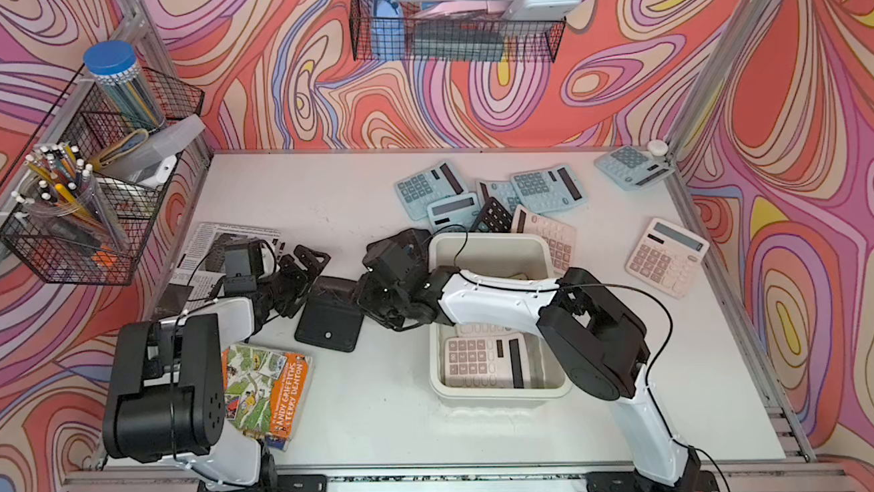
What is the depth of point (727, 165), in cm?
105.7
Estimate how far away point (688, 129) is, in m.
1.186
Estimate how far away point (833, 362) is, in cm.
78.9
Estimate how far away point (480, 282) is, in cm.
66.4
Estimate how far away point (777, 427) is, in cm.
83.3
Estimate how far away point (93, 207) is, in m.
0.670
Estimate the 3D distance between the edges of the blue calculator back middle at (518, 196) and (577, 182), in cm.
14.7
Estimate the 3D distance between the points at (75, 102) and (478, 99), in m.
0.791
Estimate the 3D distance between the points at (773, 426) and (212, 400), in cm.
89.8
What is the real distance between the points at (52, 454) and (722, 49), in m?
1.418
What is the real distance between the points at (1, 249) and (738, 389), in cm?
117.8
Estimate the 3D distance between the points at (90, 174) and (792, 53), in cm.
111.6
